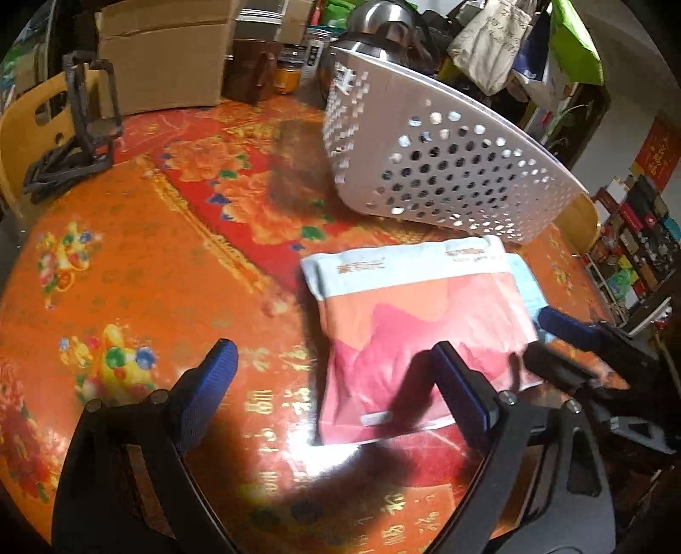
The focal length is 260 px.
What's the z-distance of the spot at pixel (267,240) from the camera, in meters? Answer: 0.177 m
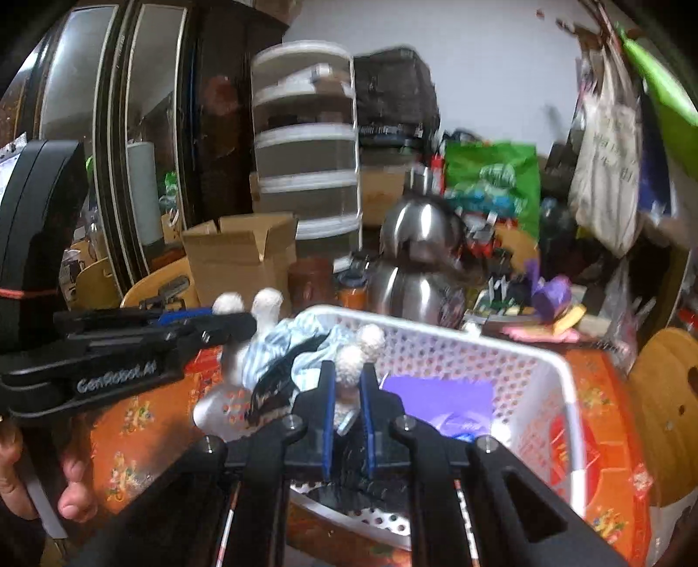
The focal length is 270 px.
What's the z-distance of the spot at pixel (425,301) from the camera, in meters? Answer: 0.359 m
